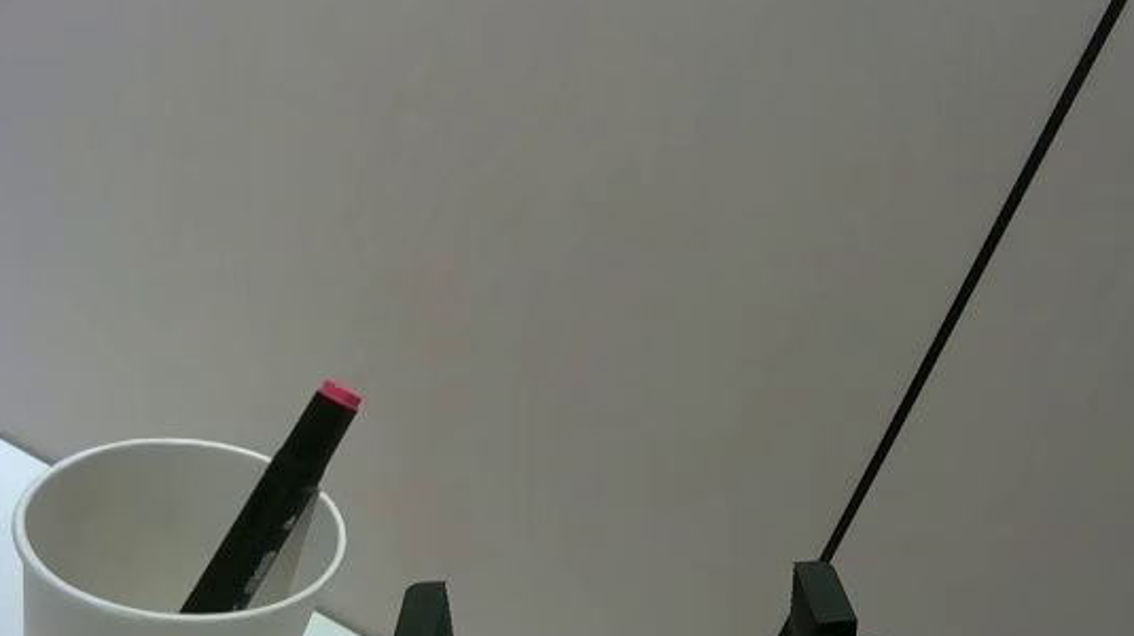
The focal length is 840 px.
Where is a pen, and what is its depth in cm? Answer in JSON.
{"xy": [278, 514], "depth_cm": 26.8}
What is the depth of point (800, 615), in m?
0.155
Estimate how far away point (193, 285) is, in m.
0.370
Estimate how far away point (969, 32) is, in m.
0.247
